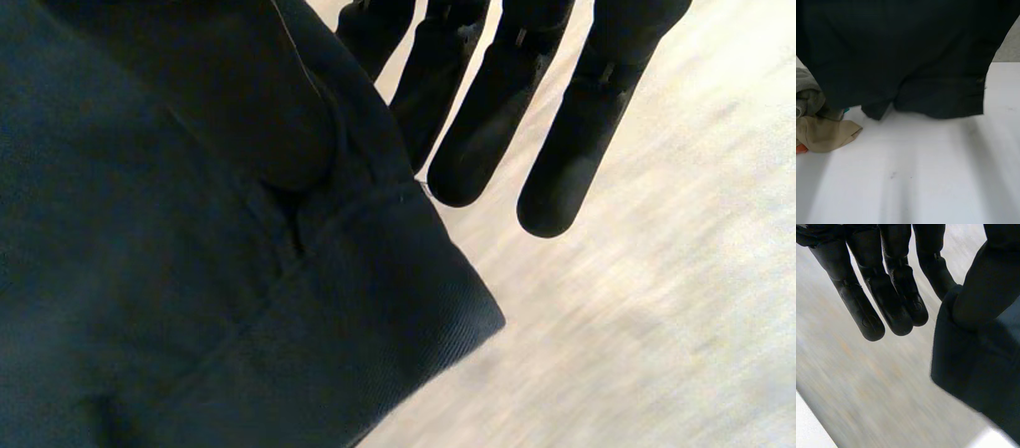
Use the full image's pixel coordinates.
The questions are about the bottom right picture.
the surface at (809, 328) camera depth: 29 inches
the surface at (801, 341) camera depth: 28 inches
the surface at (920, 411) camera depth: 27 inches
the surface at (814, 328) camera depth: 29 inches
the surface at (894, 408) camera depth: 27 inches
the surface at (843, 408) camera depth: 27 inches
